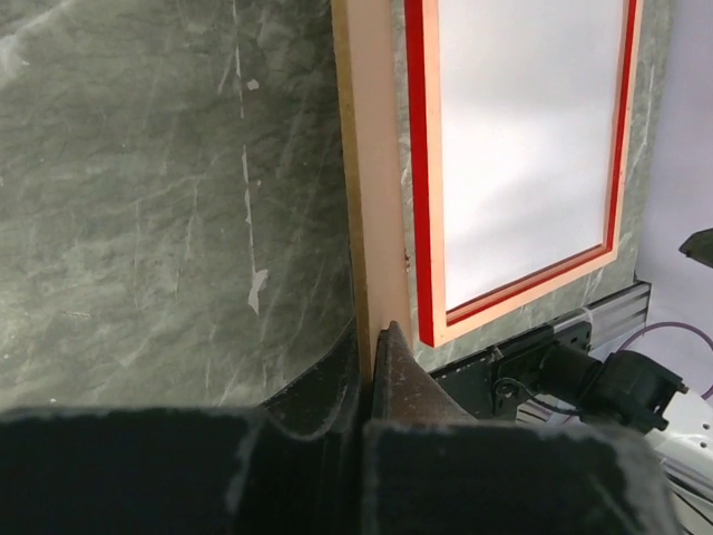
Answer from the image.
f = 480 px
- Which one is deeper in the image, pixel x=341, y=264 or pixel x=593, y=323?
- Pixel x=593, y=323
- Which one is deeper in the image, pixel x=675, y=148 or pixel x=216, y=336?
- Pixel x=675, y=148
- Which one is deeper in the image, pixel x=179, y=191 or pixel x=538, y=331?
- Pixel x=538, y=331
